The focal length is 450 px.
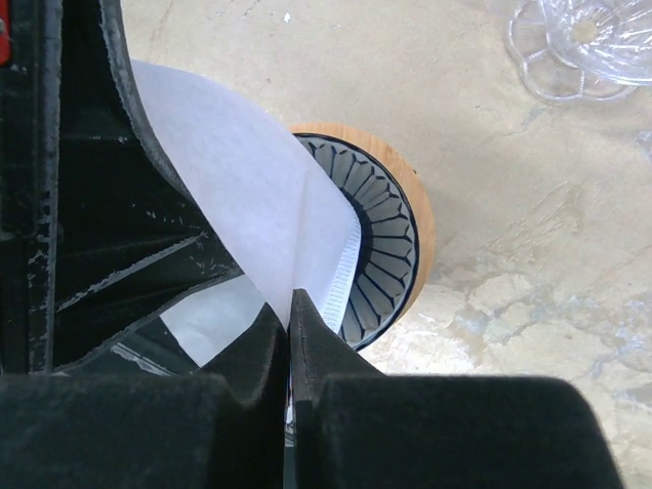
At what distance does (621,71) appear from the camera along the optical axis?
1.001ft

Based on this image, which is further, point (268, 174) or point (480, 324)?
point (480, 324)

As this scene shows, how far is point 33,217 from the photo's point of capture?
69mm

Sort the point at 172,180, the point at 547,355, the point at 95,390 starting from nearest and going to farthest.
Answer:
1. the point at 95,390
2. the point at 172,180
3. the point at 547,355

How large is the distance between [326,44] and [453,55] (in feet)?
0.29

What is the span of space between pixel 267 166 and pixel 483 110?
233 mm

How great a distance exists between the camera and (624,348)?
323 mm

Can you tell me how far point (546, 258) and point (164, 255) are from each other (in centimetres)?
28.3

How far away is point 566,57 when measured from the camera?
12.13 inches

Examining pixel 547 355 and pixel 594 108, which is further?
pixel 547 355

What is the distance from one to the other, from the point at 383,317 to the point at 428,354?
6.89 inches

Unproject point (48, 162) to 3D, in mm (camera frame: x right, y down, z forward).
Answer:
(-43, -13, 66)

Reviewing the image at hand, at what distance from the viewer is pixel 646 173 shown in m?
0.31

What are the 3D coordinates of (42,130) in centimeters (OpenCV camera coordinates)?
(-4.2, -1.7, 6.3)

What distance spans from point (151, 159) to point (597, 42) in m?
0.32

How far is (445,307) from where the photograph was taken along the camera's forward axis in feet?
1.10

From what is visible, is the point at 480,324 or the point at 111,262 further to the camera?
the point at 480,324

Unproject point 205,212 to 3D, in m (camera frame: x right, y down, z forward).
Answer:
(-0.032, -0.008, 0.116)

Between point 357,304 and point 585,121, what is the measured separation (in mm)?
229

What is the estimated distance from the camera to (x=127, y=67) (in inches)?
2.89

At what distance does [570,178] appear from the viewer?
31.6 centimetres

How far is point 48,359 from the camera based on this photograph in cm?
9.3

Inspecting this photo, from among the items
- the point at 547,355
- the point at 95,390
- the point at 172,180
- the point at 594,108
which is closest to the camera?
the point at 95,390
